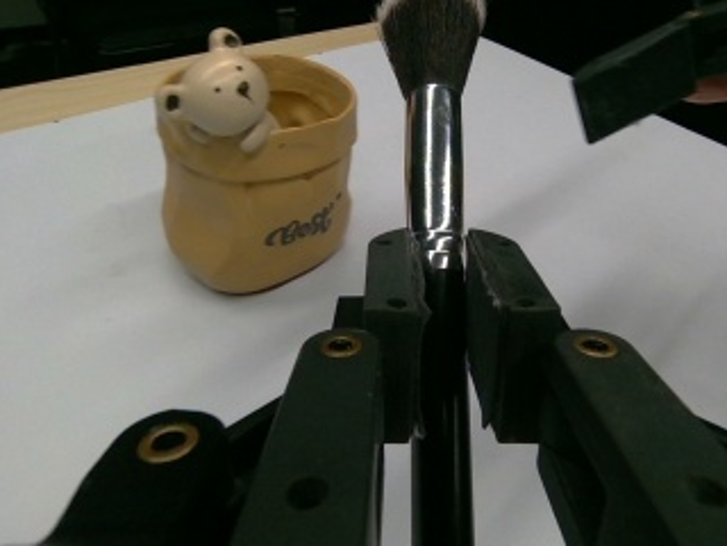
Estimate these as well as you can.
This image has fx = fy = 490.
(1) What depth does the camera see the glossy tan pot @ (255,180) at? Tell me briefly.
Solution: About 180 millimeters.
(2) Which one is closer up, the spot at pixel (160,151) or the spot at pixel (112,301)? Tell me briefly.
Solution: the spot at pixel (112,301)
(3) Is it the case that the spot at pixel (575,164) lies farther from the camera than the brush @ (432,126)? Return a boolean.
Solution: True
